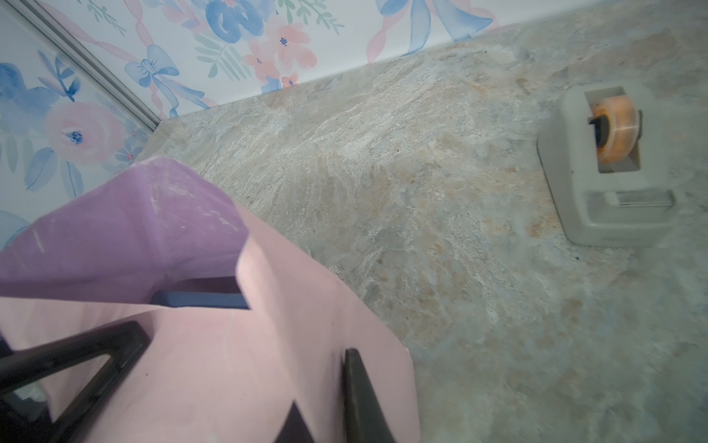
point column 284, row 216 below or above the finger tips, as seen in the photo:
Above.
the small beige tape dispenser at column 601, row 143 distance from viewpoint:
18.5 centimeters.
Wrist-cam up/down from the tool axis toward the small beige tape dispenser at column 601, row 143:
Up.
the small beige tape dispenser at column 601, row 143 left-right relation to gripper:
Right.
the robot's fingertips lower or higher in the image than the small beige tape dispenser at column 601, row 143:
Lower.
